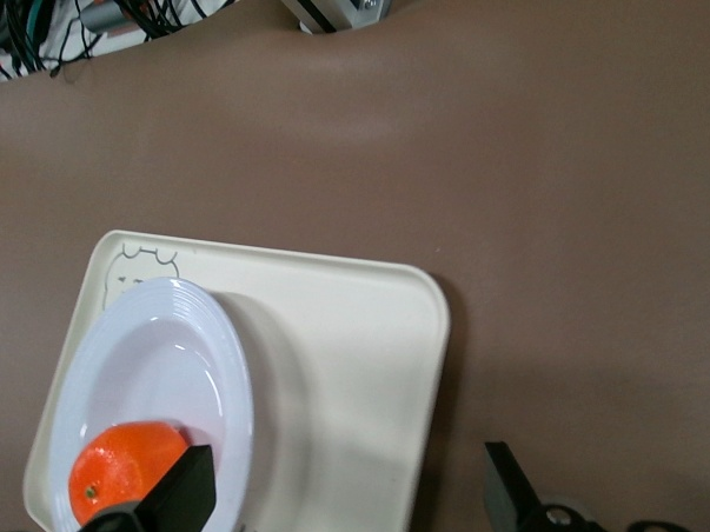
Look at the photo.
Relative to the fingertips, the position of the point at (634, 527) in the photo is lower.
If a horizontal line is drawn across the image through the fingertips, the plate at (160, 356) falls above it.
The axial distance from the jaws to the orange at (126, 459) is 10.7 centimetres.
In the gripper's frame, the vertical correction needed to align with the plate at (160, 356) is 2.2 centimetres down.
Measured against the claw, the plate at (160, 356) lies left.
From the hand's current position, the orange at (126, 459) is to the left.
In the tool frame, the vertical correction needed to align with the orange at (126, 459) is 6.0 centimetres down.
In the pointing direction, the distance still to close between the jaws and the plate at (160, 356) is 20.5 centimetres.
